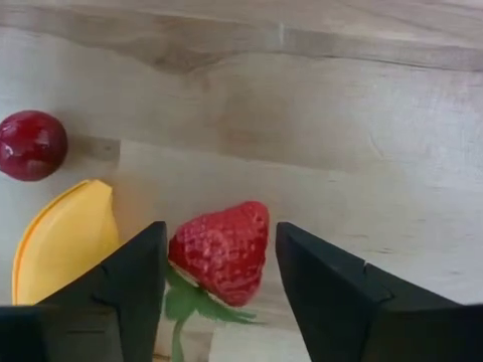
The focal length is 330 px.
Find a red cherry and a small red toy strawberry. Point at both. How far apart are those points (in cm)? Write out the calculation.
Red cherry: pixel (29, 145), depth ≈ 10.6 cm
Small red toy strawberry: pixel (218, 242), depth ≈ 10.2 cm
Difference across the image ≈ 6.9 cm
Depth difference = 10.6 - 10.2 = 0.4 cm
Total distance = √(difference across the image² + depth difference²) = √(6.9² + 0.4²) = 6.9 cm
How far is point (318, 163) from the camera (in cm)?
11.6
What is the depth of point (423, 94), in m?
0.106
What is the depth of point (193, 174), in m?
0.124
